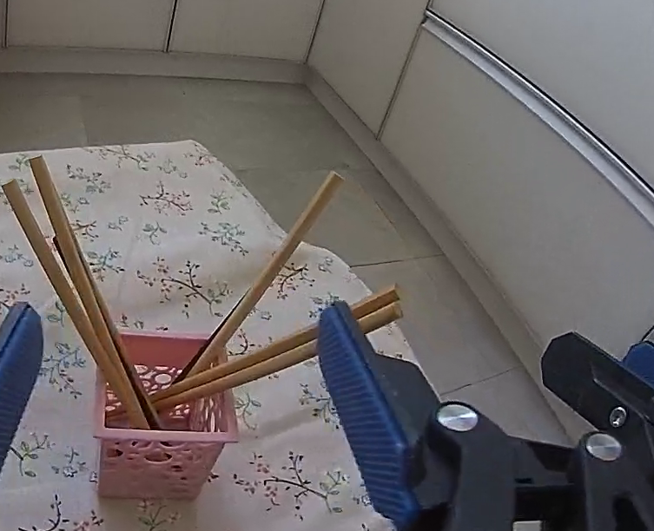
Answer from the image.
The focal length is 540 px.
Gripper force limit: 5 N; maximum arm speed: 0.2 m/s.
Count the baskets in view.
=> There is one basket.
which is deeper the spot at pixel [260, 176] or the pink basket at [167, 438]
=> the spot at pixel [260, 176]
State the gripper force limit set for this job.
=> The gripper force limit is 5 N.
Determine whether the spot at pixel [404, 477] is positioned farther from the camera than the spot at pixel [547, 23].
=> nope
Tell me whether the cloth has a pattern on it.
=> Yes, the cloth has a pattern on it.
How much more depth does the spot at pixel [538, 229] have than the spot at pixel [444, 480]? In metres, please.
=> about 0.780 m
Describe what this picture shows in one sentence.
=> A small pink basket holding several wooden sticks stands on a floral-patterned cloth between blue gripper fingers, with a tiled floor and pale cabinets behind.
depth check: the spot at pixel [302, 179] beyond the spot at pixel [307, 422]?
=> yep
